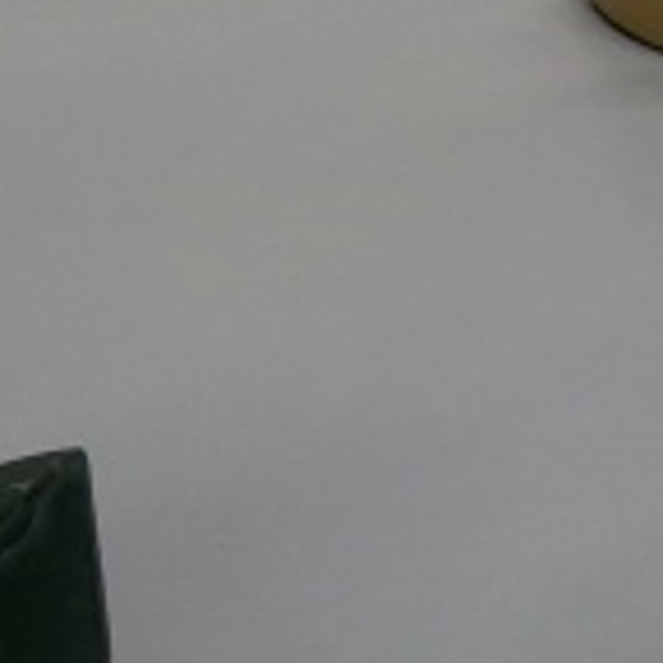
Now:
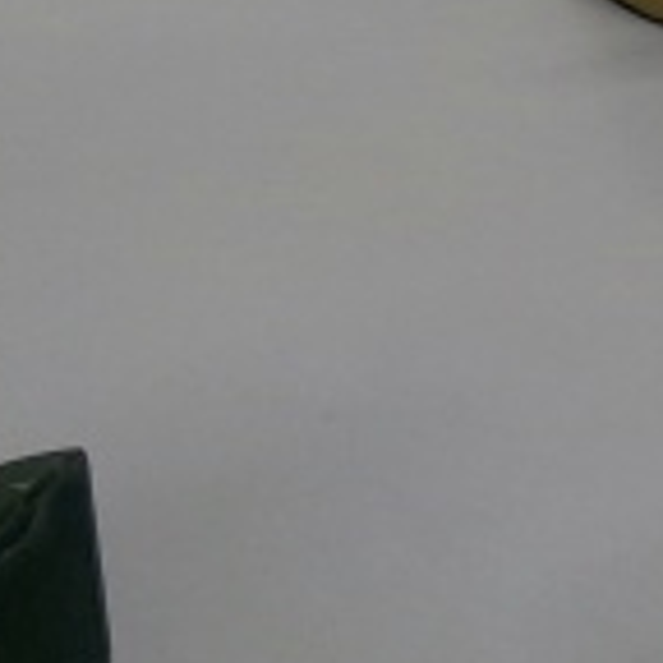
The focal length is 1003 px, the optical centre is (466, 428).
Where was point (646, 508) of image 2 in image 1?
[646, 528]
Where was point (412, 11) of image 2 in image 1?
[417, 40]
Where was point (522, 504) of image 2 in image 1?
[523, 523]
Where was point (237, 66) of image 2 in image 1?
[245, 94]
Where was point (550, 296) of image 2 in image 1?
[551, 319]
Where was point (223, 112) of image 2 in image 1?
[231, 139]
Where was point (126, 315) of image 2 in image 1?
[134, 337]
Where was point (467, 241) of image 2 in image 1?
[470, 265]
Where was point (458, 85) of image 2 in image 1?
[462, 112]
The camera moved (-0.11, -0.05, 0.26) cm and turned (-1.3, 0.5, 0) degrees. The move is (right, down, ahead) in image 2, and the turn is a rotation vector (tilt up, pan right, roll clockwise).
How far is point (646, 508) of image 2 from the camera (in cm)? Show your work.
In image 1: (646, 528)
Lens distortion: small
Without the rotation = (646, 528) rotated by (1.3, -0.5, 0) degrees = (637, 505)
Disparity in x = 637 - 646 = -9 px, too small to triangulate
Estimated depth ≈ 17.5 cm
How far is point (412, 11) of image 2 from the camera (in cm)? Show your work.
In image 1: (417, 40)
Lens distortion: small
Without the rotation = (417, 40) rotated by (1.3, -0.5, 0) degrees = (408, 13)
Disparity in x = 408 - 412 = -4 px, too small to triangulate
Estimated depth ≈ 30.1 cm
